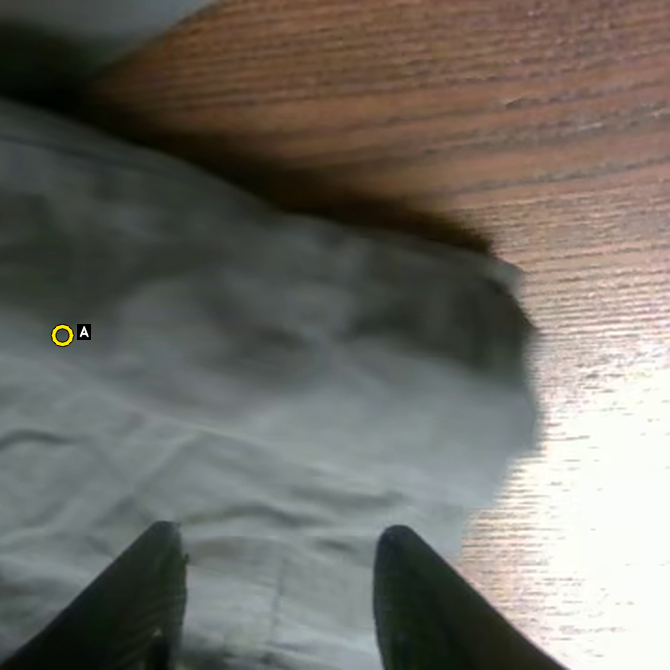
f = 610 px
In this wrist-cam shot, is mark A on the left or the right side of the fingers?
left

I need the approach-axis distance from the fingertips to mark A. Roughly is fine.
approximately 3 in

